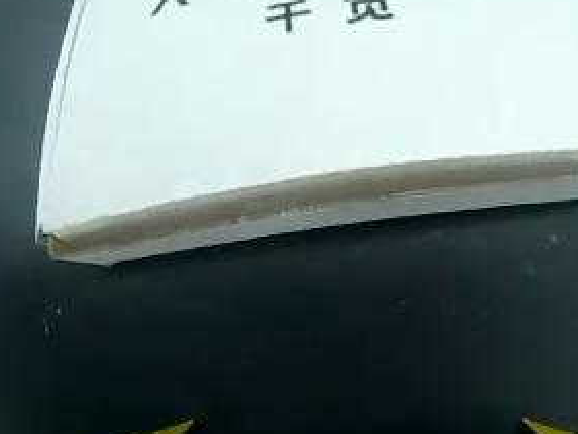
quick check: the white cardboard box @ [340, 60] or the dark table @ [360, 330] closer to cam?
The white cardboard box.
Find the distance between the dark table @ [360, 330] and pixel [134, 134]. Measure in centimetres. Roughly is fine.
10 cm.
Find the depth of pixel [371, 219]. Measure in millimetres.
143 mm.
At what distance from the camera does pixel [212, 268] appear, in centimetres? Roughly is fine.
16 cm.
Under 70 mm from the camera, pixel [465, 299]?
No.
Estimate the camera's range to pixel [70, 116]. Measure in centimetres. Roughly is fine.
13 cm.
